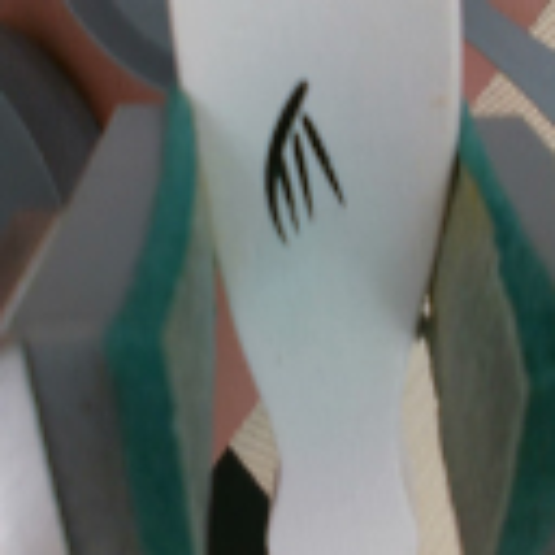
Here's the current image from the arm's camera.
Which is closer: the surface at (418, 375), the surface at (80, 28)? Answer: The surface at (80, 28)
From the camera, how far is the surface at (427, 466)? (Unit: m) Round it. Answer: Around 0.31 metres
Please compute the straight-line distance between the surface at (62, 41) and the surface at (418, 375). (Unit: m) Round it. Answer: Around 0.21 metres
